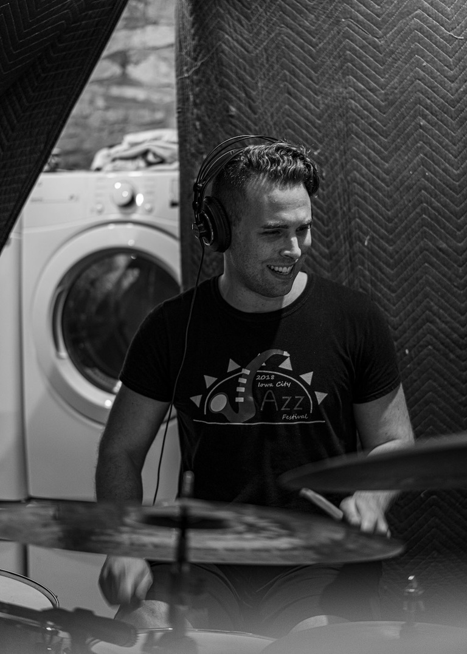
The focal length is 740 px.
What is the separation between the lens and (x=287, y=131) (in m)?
1.54

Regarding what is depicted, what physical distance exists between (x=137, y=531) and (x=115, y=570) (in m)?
0.41

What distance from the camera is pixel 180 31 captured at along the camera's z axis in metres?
1.61

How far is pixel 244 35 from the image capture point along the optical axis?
154 cm

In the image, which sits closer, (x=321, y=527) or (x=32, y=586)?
(x=321, y=527)

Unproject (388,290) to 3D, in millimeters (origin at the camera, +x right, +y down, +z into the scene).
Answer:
(317, -75, 1515)

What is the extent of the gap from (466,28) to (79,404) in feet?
4.42

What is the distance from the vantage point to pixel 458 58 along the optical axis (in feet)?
4.83

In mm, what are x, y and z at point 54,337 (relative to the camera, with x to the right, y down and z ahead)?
(-509, 30, 2107)

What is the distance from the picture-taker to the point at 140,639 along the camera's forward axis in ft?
2.47

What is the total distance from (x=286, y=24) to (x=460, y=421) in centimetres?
89

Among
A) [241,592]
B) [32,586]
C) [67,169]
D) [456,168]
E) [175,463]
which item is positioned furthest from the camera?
[67,169]

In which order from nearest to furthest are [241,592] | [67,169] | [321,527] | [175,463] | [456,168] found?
[321,527]
[241,592]
[456,168]
[175,463]
[67,169]

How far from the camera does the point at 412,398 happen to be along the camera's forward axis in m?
1.51

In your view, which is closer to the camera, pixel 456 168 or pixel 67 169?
pixel 456 168

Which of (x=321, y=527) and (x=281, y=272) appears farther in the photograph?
(x=281, y=272)

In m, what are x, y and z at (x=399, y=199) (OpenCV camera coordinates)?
(0.34, -0.26, 1.51)

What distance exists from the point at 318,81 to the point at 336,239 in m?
0.33

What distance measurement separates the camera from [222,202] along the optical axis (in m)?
1.31

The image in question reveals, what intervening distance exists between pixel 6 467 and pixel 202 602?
3.97 ft

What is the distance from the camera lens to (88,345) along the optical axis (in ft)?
7.03

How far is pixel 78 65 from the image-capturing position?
1361mm

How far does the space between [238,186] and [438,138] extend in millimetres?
471
